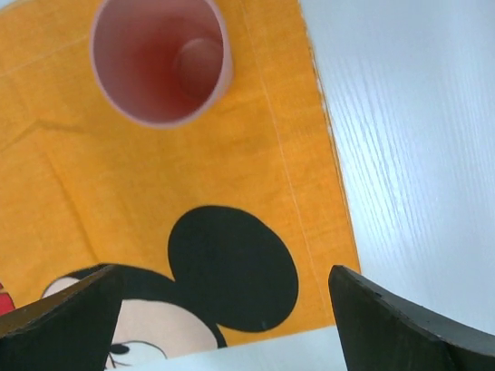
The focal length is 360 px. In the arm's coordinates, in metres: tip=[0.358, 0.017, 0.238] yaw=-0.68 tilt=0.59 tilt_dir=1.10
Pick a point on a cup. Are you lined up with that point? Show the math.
Cup: pixel (160, 52)
Spot straight below the gripper: (258, 178)
Error right in the image ≈ -0.083 m
Error up in the image ≈ 0.113 m
Image right, in the arm's axes = (cos(yaw), sin(yaw)) = (cos(-0.68), sin(-0.68)) = (0.778, -0.629)
Image up, in the arm's axes = (-sin(yaw), cos(yaw)) = (0.629, 0.778)
Move = error right · image right + error up · image up = -0.083 · (0.778, -0.629) + 0.113 · (0.629, 0.778) = (0.007, 0.140) m
Goal = tip + move = (0.358, 0.017) + (0.007, 0.140) = (0.365, 0.157) m
Distance to move = √(0.007² + 0.140²) = 0.140 m
Lined up (within 0.02 m)? 0.140 ≥ 0.02, so no
